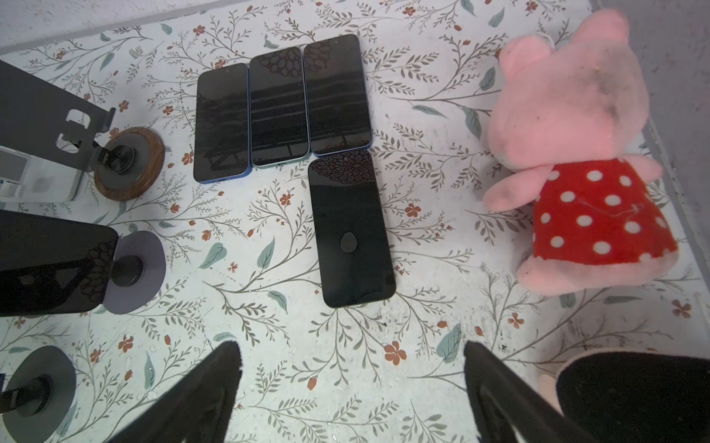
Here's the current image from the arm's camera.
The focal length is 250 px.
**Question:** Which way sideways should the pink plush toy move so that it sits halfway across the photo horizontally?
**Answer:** left

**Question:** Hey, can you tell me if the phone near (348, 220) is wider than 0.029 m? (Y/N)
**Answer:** Y

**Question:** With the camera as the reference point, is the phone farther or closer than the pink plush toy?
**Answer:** farther

